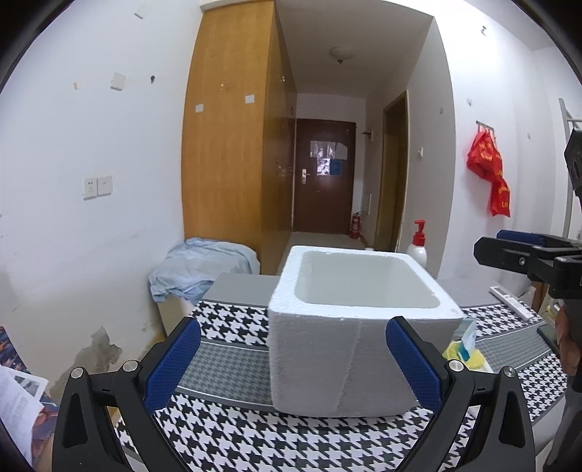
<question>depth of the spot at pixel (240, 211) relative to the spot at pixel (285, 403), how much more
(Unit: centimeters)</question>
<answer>122.2 centimetres.</answer>
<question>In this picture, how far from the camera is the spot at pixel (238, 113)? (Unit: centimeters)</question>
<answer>121.3 centimetres.</answer>
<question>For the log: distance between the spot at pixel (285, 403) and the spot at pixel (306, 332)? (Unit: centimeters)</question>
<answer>11.4 centimetres.</answer>
